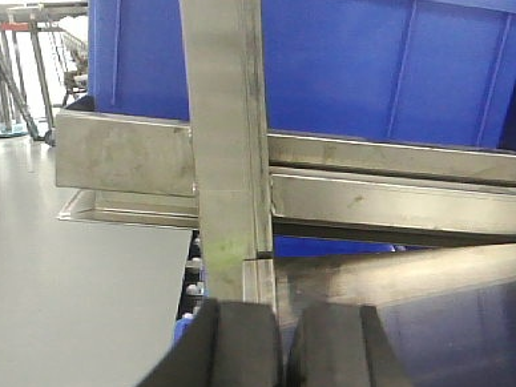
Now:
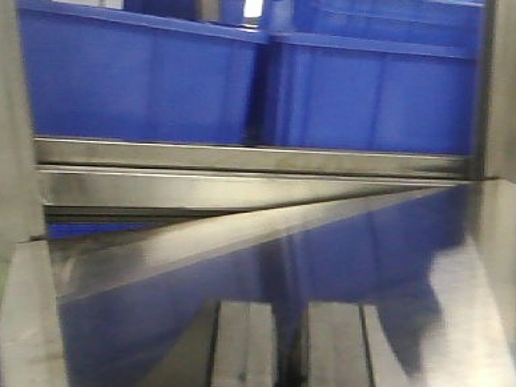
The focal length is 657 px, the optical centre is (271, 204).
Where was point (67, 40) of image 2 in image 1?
[304, 14]
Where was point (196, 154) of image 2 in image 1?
[455, 161]
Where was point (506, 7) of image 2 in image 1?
out of view
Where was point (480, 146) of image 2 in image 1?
out of view
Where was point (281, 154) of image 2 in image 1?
out of view
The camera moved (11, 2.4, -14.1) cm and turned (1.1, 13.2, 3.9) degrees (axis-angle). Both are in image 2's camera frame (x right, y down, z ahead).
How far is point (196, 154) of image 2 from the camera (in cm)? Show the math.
Same point in image 1: (455, 161)
Lens distortion: small
Without the rotation = (455, 161) rotated by (-1.1, -13.2, -3.9) degrees = (296, 168)
Parallax in x = 296 - 196 = 100 px
Pixels from centre = 296 - 271 = 25 px
Depth = (focal length × move right - pixels from centre × move ahead) / parallax = (657 × 11 - 25 × (-14.1)) / 100 = (7227 - (-352.5)) / 100 = 7579.5 / 100 = 75.8 cm
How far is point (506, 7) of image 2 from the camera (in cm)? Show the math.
Same point in image 1: out of view, so can't triangulate
Depth by eye ≈ 80.3 cm
